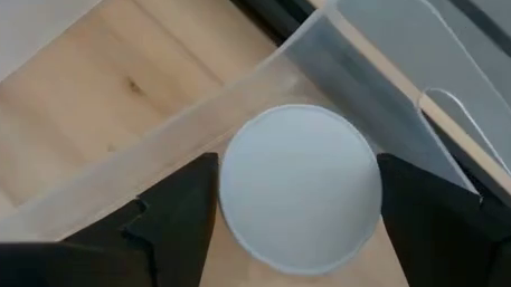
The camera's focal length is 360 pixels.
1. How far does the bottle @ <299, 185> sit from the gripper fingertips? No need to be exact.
Around 1 centimetre, I'd say.
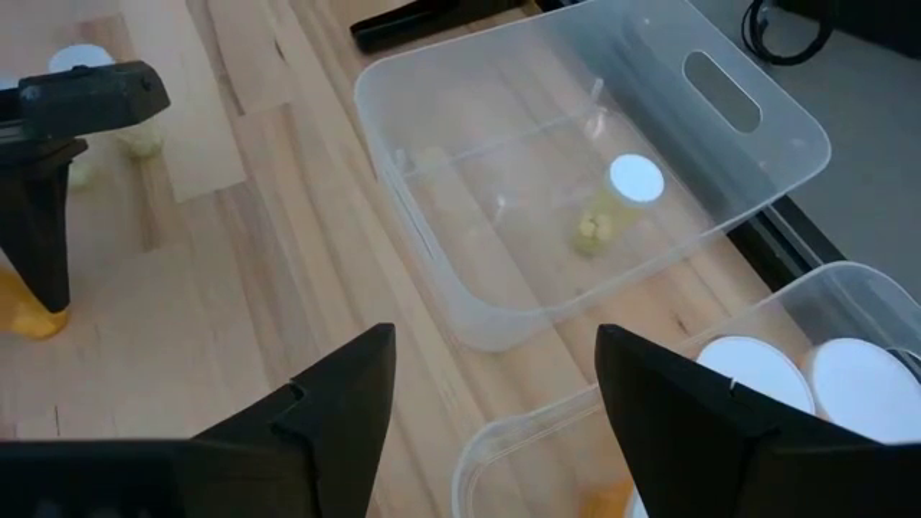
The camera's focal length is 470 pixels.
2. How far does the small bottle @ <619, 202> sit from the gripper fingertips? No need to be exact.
Around 14 centimetres, I'd say.
